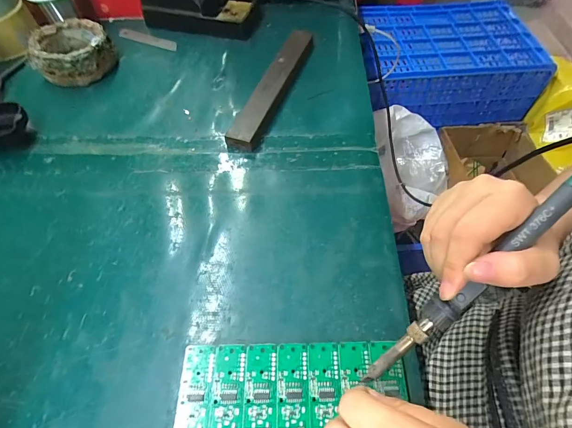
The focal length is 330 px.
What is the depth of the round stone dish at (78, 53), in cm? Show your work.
Endpoints: (26, 55), (118, 55)
Real span: about 11.4 cm
Span in pixels = 118 - 26 = 92 px
Depth = focal length * real span / span in pixels = 330 * 11.4 / 92 = 40.9 cm
